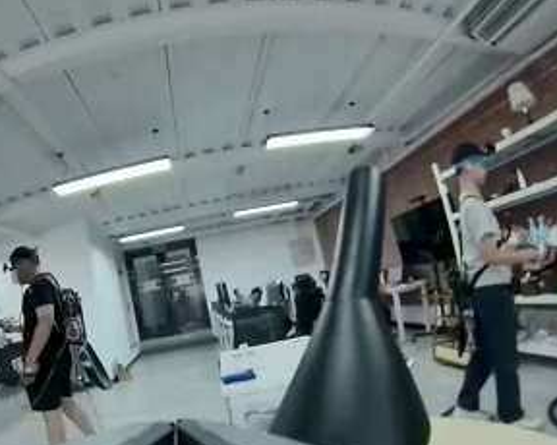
Taking the spot at <420, 254> as the reference, the spot at <211, 262> is farther away by 0.76 m.
Taking the spot at <107, 177> as the reference, the spot at <186, 155> is farther away by 1.08 m.
Taking the spot at <4, 62> as the reference, the spot at <277, 171> is farther away by 3.48 m.
The spot at <424, 223> is at a depth of 3.85 m.
A straight line from the spot at <277, 171> to the spot at <420, 254> would be 2.36 m long.
